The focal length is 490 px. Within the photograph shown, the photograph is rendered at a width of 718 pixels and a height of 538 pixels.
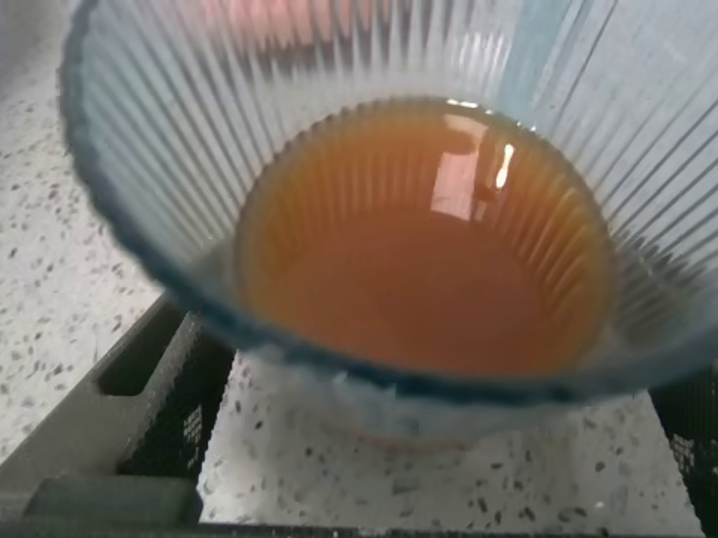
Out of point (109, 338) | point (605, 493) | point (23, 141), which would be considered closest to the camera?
point (605, 493)

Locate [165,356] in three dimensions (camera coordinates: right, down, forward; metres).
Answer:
(-0.033, 0.015, 0.086)

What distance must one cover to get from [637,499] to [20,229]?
0.21 metres

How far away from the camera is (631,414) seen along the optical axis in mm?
136

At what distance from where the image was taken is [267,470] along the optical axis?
13.2cm

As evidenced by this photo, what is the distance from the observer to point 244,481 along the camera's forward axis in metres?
0.13

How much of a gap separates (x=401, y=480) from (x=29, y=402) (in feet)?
0.35

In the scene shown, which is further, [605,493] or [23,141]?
[23,141]

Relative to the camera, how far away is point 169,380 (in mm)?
81

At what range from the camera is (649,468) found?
0.424ft

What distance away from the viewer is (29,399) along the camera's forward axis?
143 millimetres

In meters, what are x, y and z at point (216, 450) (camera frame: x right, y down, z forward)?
(-0.039, 0.050, 0.135)

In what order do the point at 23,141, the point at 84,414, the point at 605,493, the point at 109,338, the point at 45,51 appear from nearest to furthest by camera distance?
the point at 84,414 < the point at 605,493 < the point at 109,338 < the point at 23,141 < the point at 45,51

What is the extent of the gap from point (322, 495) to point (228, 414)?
0.114ft

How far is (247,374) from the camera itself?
14.4 cm

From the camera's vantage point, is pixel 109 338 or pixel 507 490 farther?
pixel 109 338

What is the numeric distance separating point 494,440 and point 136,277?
0.396 ft

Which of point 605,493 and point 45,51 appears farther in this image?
point 45,51

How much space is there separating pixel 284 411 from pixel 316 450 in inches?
0.56

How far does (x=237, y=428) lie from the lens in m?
0.14

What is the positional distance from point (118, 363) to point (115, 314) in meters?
0.08

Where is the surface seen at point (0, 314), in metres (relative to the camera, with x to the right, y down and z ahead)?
(-0.109, 0.014, 0.155)

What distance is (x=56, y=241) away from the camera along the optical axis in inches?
6.56
